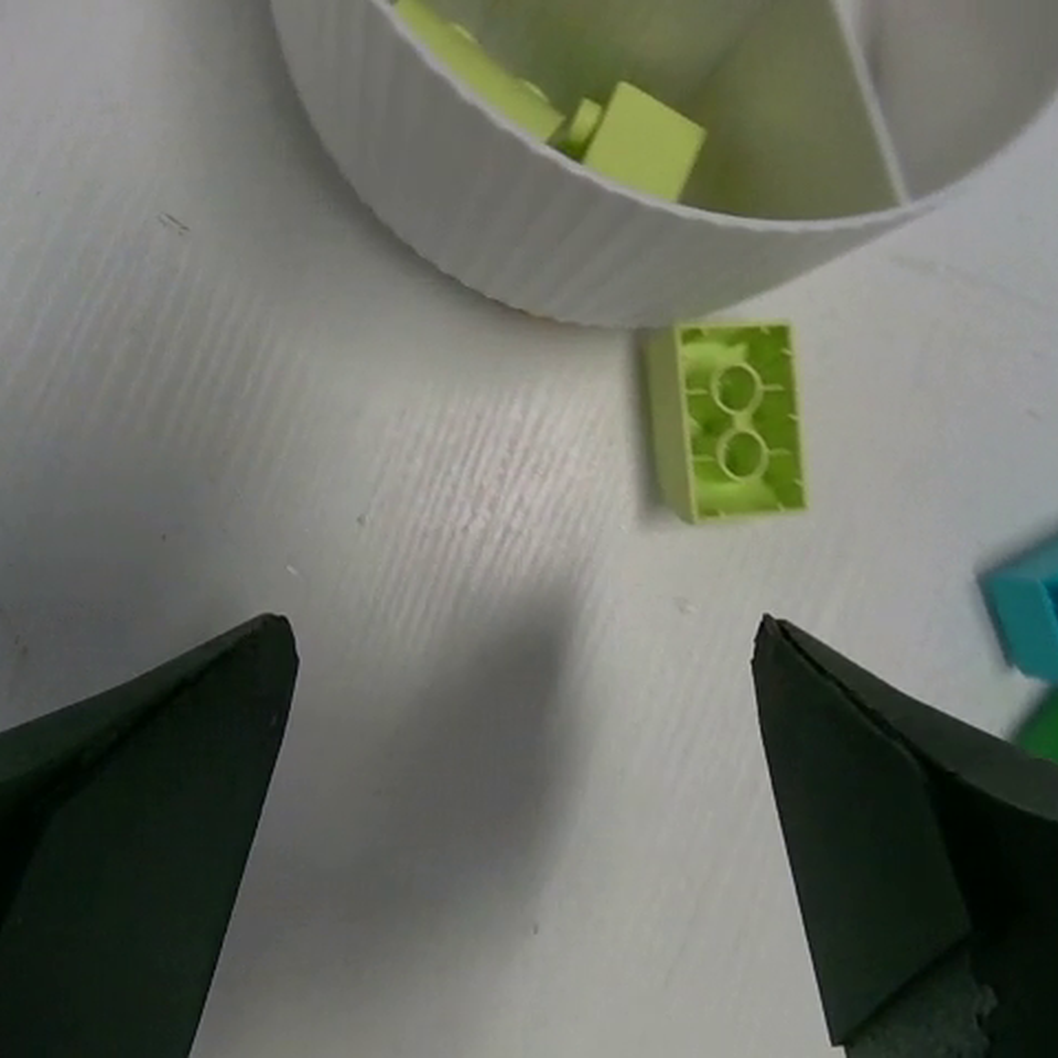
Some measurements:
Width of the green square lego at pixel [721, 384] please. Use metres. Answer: 0.035 meters
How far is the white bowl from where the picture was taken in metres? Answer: 0.137 meters
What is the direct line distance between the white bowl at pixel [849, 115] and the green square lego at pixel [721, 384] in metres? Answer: 0.085 meters
